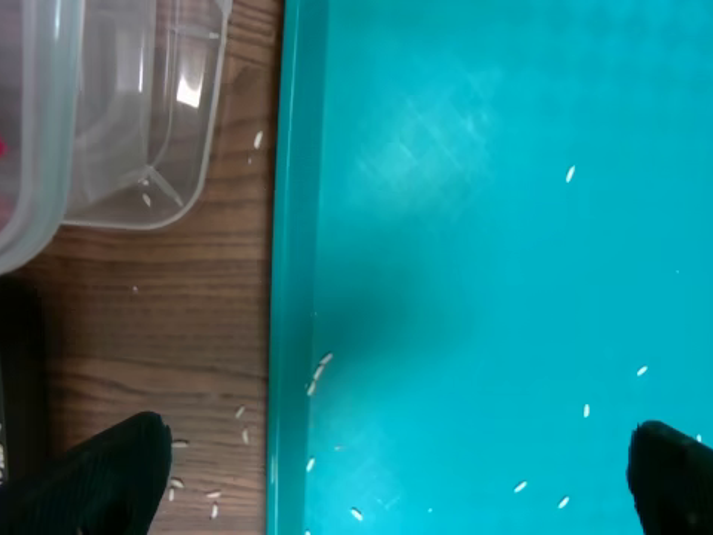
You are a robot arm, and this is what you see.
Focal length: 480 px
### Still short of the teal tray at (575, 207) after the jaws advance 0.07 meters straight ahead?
yes

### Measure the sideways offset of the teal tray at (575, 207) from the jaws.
Roughly 7.8 centimeters to the right.

